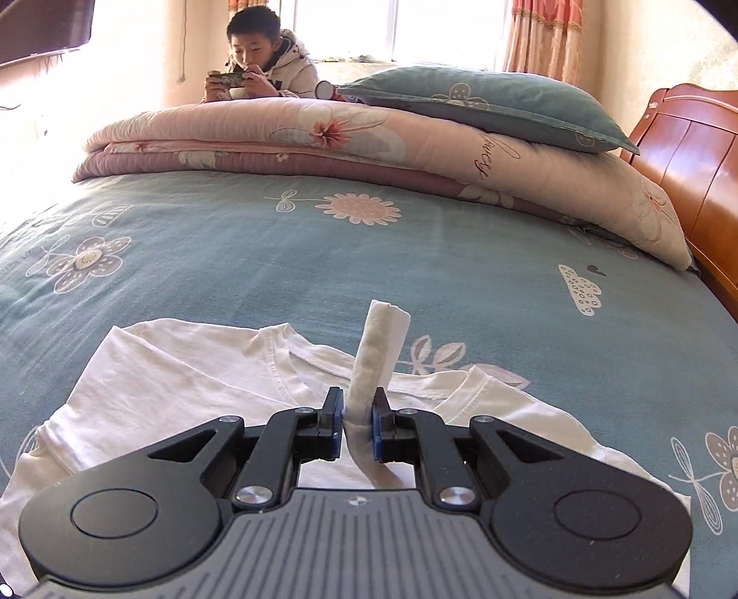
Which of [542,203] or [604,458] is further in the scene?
[542,203]

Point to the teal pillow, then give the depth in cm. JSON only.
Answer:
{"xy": [485, 102], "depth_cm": 62.5}

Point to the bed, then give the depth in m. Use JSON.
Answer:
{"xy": [261, 246], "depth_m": 0.449}

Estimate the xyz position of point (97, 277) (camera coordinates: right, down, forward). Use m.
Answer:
(-0.367, -0.057, 0.382)

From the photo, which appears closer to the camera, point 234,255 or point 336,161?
point 234,255

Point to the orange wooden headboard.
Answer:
[692, 152]

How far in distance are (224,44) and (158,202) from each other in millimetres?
2214

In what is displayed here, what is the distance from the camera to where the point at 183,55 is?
164.3 cm

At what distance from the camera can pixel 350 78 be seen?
1.869m

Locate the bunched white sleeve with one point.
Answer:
(376, 350)

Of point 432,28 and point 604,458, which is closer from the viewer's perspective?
point 604,458

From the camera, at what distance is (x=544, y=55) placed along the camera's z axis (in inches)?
54.37

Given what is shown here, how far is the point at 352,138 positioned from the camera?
65.3 centimetres

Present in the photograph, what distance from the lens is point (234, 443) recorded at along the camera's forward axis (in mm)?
75

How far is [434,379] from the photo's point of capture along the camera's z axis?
28.1cm

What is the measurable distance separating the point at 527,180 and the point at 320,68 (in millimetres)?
1954

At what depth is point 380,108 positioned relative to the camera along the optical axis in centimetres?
66.9

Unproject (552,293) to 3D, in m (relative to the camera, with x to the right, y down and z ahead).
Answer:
(0.263, -0.032, 0.409)

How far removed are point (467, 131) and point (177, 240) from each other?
59.1 centimetres

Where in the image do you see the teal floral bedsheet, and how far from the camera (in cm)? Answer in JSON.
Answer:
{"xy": [323, 267], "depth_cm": 42.2}

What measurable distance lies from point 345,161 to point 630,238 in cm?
67.4

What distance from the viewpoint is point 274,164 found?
0.747 meters
